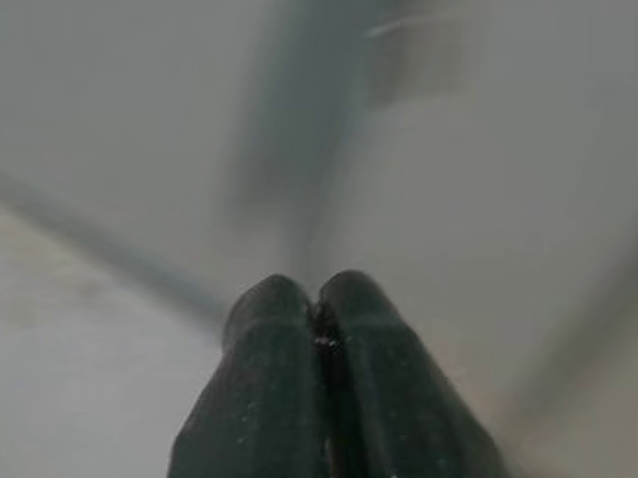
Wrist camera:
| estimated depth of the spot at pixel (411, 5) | 13.7 cm |
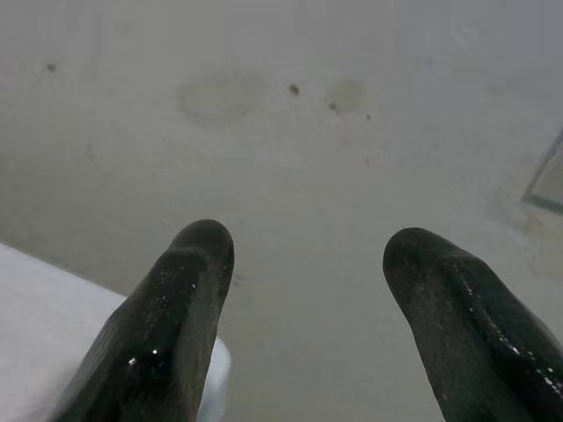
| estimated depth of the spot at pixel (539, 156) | 23.7 cm |
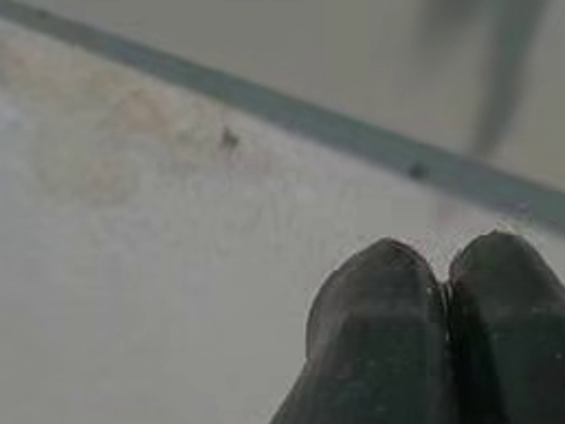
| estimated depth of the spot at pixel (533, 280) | 8.3 cm |
